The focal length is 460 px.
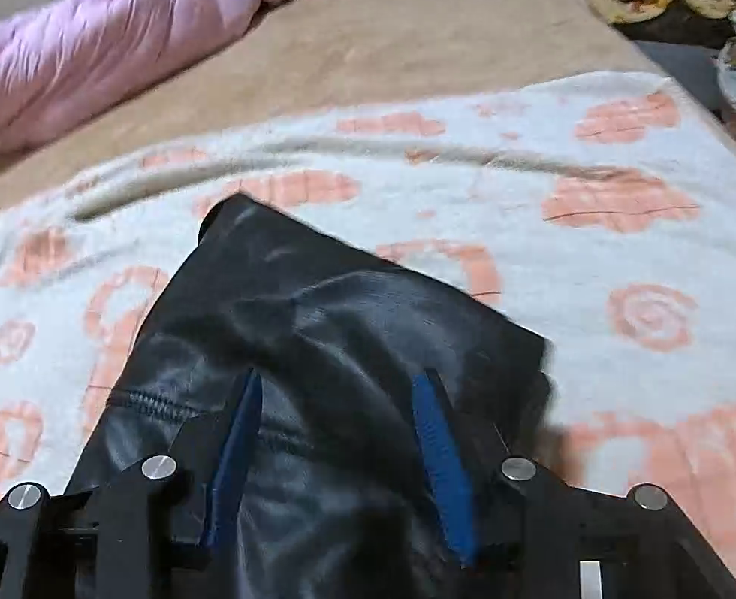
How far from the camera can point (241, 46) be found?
3.182 ft

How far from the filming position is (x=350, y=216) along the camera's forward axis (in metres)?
0.421

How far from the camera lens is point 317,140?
1.678ft

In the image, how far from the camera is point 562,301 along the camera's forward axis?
0.307 m

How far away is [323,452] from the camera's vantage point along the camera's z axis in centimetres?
17.2

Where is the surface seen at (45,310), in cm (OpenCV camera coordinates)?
(-34.6, 1.8, 41.1)

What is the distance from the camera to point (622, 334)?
0.905 feet

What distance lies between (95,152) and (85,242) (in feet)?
1.139

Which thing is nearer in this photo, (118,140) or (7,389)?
(7,389)

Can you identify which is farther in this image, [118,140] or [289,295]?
[118,140]

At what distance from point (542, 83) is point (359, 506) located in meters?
0.565

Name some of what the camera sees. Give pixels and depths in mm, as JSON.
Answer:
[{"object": "pink puffy coat", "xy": [92, 36], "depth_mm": 735}, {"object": "blanket", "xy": [678, 299], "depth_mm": 281}]

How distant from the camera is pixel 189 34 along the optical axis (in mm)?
901

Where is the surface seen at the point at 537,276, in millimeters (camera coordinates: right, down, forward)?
(126, -15, 327)

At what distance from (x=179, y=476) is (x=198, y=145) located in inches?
22.10

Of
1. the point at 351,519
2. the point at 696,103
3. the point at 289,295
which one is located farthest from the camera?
the point at 696,103

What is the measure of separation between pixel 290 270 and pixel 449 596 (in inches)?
6.36

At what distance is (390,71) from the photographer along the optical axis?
0.661m
